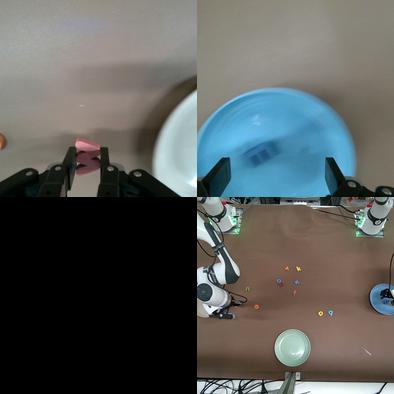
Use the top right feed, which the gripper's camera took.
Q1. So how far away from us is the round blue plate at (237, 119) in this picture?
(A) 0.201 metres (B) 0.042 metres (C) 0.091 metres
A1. A

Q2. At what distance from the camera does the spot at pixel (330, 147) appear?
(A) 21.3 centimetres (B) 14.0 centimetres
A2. A

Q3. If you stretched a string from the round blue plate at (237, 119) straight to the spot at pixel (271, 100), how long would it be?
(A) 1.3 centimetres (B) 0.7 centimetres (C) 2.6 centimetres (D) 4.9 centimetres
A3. D

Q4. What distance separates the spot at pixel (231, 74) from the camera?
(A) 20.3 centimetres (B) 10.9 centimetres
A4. A

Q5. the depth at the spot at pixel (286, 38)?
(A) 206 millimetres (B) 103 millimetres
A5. A

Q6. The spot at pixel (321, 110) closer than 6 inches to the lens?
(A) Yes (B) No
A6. B

